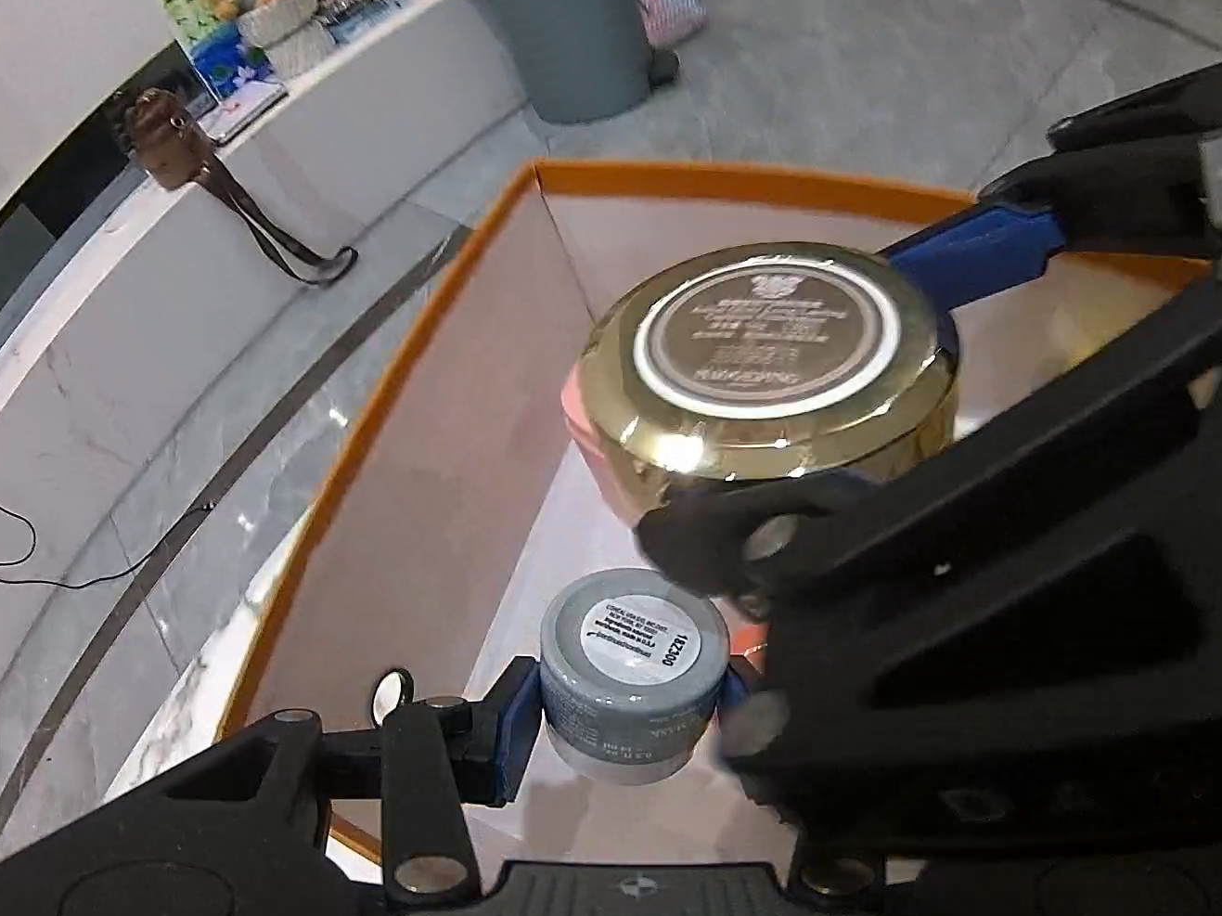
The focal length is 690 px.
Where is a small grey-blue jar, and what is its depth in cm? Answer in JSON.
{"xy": [630, 688], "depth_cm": 12.9}
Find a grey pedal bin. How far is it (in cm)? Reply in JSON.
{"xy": [574, 15], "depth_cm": 93.6}
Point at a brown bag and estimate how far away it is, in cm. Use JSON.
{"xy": [171, 135], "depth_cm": 77.7}
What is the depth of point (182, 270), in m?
0.893
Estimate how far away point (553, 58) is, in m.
1.019
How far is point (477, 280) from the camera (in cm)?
21.4
